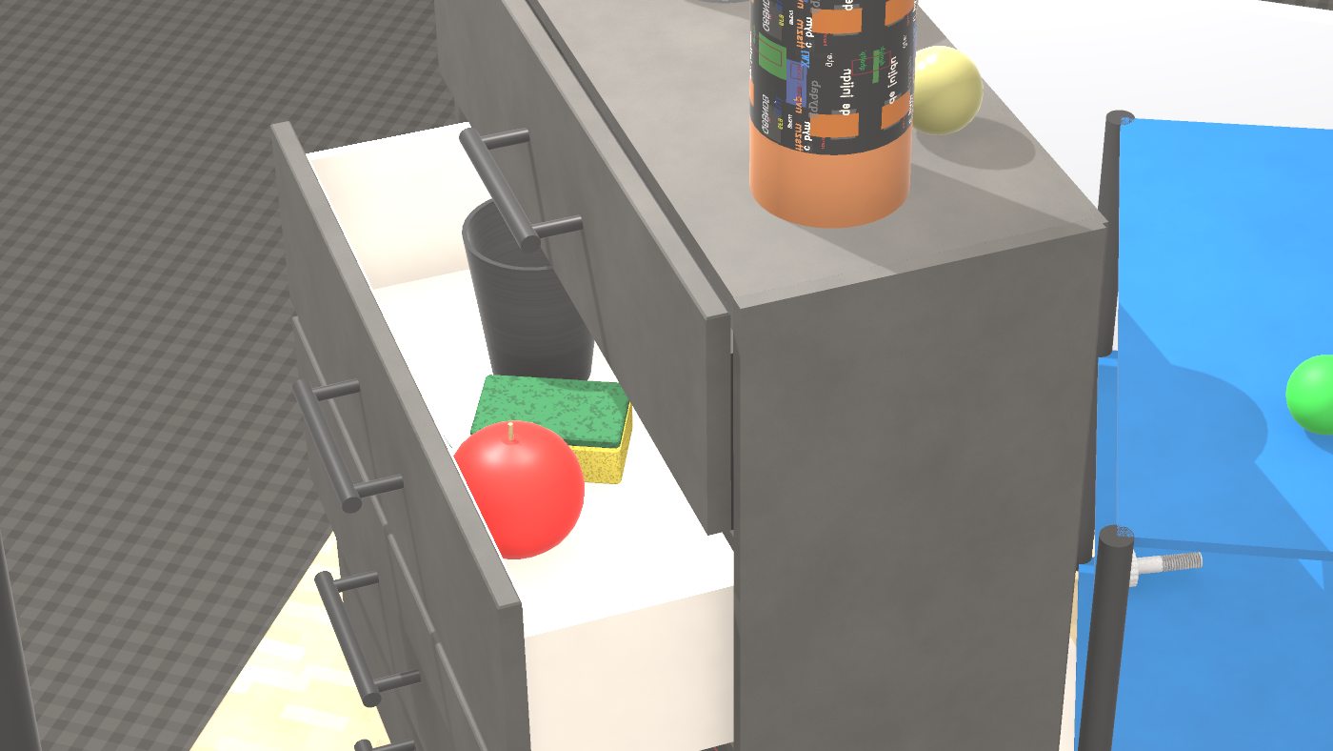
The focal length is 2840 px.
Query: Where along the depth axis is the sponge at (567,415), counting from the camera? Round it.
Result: 160 centimeters
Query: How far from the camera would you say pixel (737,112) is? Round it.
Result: 140 centimeters
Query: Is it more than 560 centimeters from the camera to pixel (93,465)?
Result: Nope
